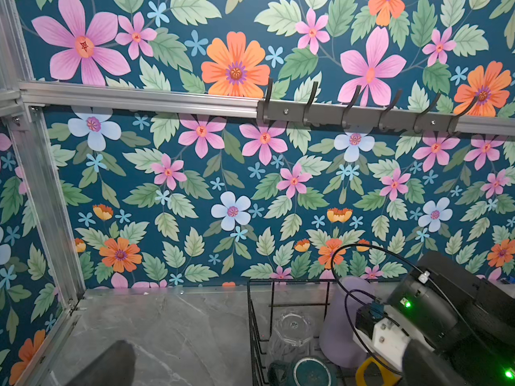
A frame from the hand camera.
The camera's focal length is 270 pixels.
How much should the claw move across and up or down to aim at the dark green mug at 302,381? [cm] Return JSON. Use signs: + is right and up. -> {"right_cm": 3.7, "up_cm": -24.4}
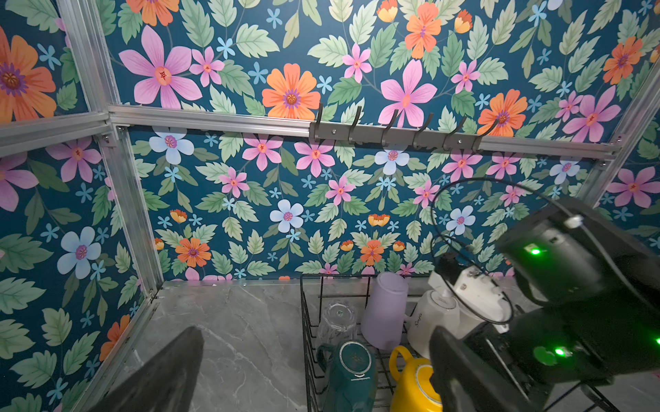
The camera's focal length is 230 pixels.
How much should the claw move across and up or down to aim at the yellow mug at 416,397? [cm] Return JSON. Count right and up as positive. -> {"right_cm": 13.3, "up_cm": -26.9}
